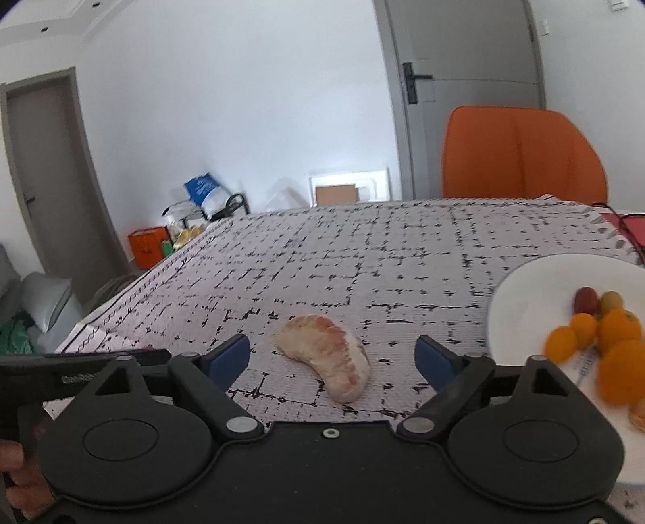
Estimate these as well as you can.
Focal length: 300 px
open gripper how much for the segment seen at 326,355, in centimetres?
3.8 cm
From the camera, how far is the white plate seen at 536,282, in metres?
0.193 m
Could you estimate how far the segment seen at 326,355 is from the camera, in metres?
0.197 m
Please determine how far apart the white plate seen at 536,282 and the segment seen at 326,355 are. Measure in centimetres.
16.7 cm
